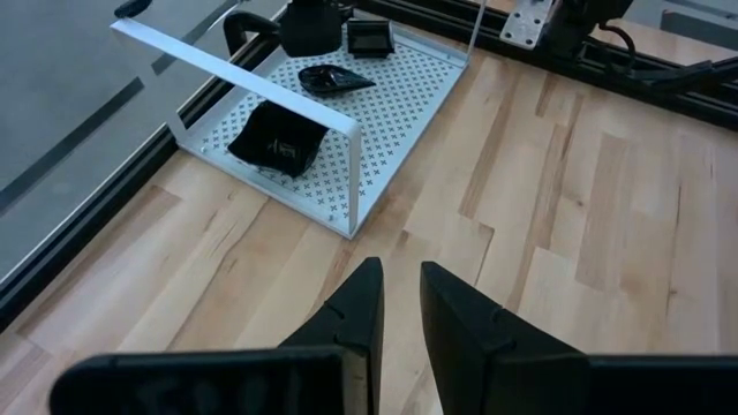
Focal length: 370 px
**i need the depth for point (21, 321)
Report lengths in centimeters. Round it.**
Point (21, 321) sits about 33 centimeters away.

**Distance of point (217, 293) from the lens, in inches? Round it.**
It's 14 inches away.

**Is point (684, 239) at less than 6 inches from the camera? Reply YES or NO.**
NO.

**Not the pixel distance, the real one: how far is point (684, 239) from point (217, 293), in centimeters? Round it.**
It's about 48 centimeters.

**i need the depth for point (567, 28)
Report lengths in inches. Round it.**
Roughly 19 inches from the viewpoint.

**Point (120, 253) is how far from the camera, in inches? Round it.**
About 14 inches from the camera.

